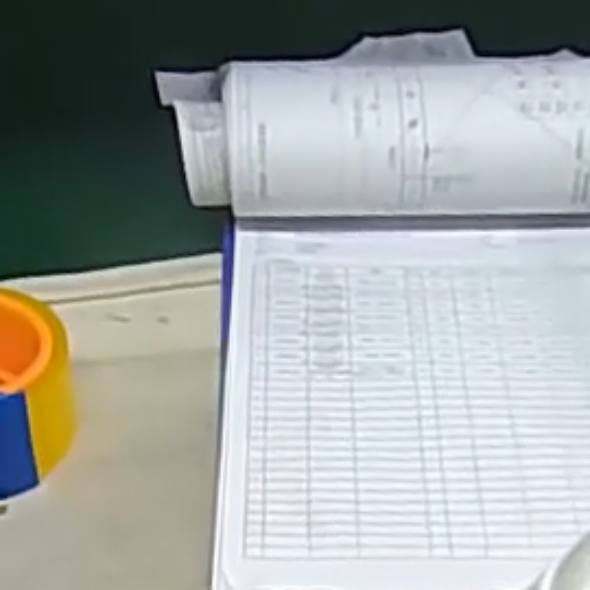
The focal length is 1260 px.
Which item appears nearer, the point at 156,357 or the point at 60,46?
the point at 156,357

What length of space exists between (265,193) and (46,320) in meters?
0.149

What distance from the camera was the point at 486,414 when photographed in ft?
1.927

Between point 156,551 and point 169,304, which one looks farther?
point 169,304

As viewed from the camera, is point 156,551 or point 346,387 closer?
point 156,551

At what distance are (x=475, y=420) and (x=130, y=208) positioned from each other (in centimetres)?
70.0

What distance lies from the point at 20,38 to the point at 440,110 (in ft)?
2.003

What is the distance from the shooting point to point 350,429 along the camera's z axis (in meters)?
0.582

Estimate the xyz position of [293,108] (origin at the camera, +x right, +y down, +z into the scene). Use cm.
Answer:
(0.0, -9.5, 67.5)

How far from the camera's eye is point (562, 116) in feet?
2.193

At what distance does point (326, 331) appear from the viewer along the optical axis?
2.076 ft

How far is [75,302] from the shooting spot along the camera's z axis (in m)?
0.662

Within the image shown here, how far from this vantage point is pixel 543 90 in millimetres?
679

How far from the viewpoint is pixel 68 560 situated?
527mm

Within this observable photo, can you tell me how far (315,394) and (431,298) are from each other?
0.304 feet

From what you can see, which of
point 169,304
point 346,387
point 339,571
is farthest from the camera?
point 169,304

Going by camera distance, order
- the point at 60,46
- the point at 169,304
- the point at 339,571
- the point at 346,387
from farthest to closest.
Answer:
the point at 60,46 > the point at 169,304 > the point at 346,387 > the point at 339,571

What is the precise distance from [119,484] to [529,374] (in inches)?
7.96

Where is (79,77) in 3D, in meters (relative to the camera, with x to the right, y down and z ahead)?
(-0.197, -0.196, 1.199)

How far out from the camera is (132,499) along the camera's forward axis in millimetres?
555

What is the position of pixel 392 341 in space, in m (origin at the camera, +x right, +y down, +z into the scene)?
(0.048, 0.024, 0.627)

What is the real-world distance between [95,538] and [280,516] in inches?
3.17

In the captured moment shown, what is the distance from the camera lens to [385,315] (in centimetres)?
64.1
